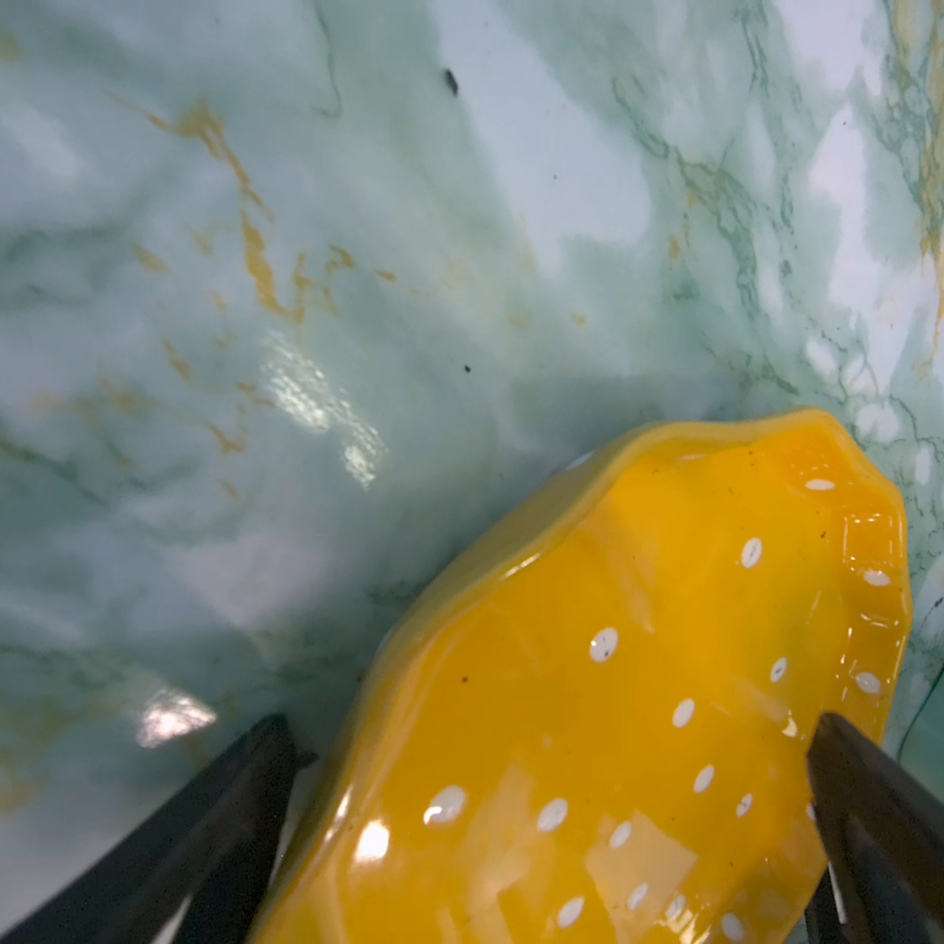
Please report the distance between the fingertips and the scalloped yellow plate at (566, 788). Measure in metres.
Answer: 0.042 m
